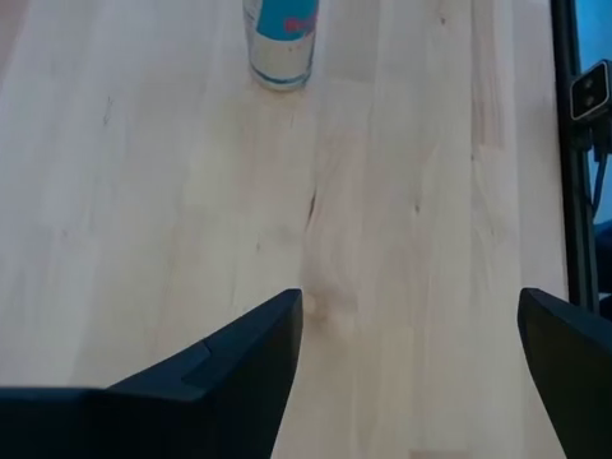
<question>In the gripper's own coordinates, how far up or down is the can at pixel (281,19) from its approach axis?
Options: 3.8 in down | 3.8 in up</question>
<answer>3.8 in up</answer>
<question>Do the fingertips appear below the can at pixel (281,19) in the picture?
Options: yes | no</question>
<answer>yes</answer>
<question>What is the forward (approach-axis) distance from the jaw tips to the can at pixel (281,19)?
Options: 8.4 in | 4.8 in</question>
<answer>8.4 in</answer>
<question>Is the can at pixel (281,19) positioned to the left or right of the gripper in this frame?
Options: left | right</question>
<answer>left</answer>
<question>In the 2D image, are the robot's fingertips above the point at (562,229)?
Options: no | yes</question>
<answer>no</answer>
